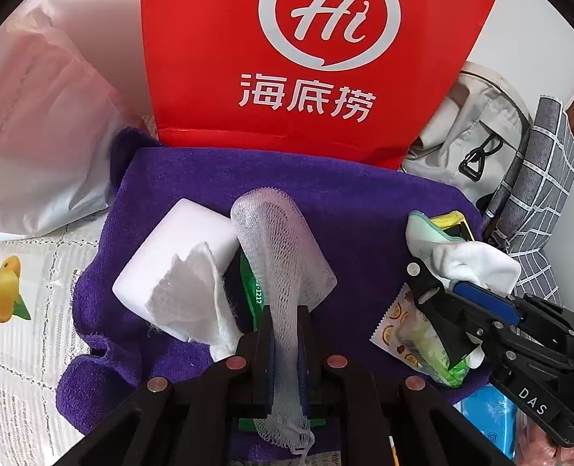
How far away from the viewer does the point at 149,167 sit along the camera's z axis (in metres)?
0.169

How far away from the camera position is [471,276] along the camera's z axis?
148 mm

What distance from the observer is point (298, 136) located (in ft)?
0.619

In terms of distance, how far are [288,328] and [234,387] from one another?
4.3 cm

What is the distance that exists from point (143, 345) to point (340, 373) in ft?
0.393

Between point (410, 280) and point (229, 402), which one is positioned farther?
point (410, 280)

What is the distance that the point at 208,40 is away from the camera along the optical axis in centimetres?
11.4

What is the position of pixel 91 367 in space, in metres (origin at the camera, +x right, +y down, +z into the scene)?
(-0.102, 0.069, 0.088)

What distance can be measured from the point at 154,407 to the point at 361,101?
0.672 ft

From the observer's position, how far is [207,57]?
125mm

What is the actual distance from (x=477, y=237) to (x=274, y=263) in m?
0.217

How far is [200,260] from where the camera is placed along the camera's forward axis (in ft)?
0.384

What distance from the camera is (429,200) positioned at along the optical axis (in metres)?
0.234

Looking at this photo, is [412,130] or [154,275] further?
[412,130]

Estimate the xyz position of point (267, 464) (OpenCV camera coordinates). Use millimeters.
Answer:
(-12, 149, 112)

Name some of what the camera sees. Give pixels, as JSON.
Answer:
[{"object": "white lace-patterned printed table cover", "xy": [17, 358]}, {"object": "plain white wall", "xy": [535, 25]}]

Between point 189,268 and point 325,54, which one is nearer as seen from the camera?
point 189,268

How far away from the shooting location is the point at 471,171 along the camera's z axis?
0.730 ft
